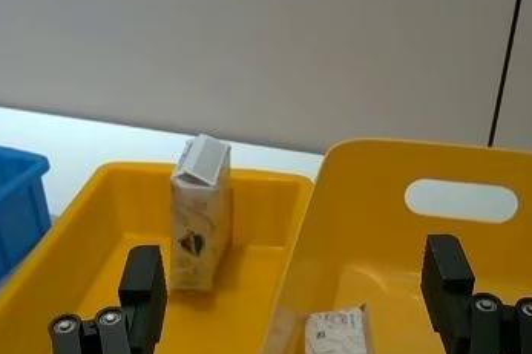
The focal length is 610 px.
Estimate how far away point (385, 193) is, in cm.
46.5
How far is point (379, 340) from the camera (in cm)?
43.6
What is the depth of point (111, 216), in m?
0.52
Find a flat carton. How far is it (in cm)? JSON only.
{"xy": [338, 347], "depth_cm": 34.5}
